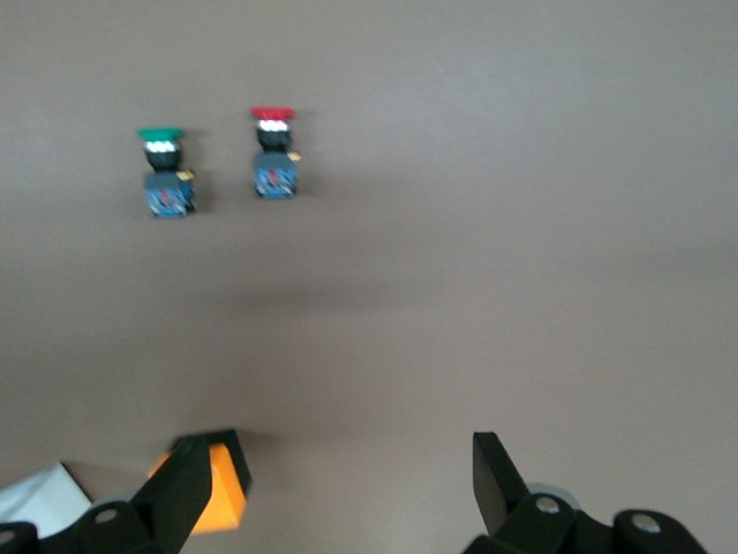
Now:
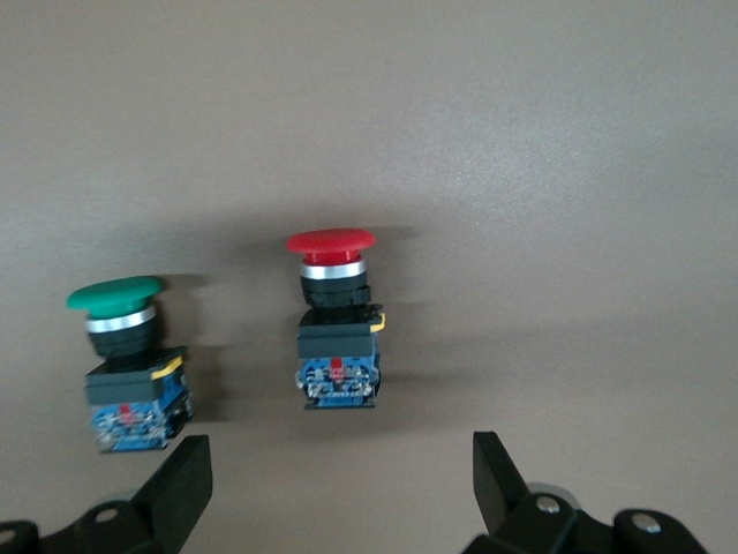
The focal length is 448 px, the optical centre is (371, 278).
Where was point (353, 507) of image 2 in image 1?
[283, 265]
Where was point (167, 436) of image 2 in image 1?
[187, 214]
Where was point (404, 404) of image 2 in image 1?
[311, 207]
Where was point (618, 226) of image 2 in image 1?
[422, 116]
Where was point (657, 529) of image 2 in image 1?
on the gripper
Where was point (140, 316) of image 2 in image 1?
[172, 147]
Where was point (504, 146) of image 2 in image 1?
[365, 68]
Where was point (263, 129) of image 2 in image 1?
[239, 50]
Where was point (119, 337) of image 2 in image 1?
[161, 156]
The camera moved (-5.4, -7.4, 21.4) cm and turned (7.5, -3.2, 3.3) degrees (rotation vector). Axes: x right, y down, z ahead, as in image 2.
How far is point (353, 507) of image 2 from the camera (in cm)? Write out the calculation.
Same point in image 1: (283, 265)
Lens distortion: small
Corrected for the turn = (283, 265) rotated by (-7.5, 3.2, -3.3) degrees = (309, 328)
Shift in y = 328 − 507 = -179 px
Pixels from centre = 328 − 278 = 50 px
Depth = (focal length × move down − pixels from centre × move ahead) ÷ shift = (448 × (-7.4) − 50 × 21.4) ÷ (-179) = (-3315.2 − 1070) ÷ (-179) = -4385.2 ÷ (-179) = 24.5 cm
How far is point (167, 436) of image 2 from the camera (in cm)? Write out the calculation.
Same point in image 1: (187, 214)
Lens distortion: small
Corrected for the turn = (187, 214) rotated by (-7.5, 3.2, -3.3) degrees = (215, 283)
Shift in y = 283 − 436 = -153 px
Pixels from centre = 283 − 278 = 5 px
Depth = (focal length × move down − pixels from centre × move ahead) ÷ shift = (448 × (-7.4) − 5 × 21.4) ÷ (-153) = (-3315.2 − 107) ÷ (-153) = -3422.2 ÷ (-153) = 22.4 cm
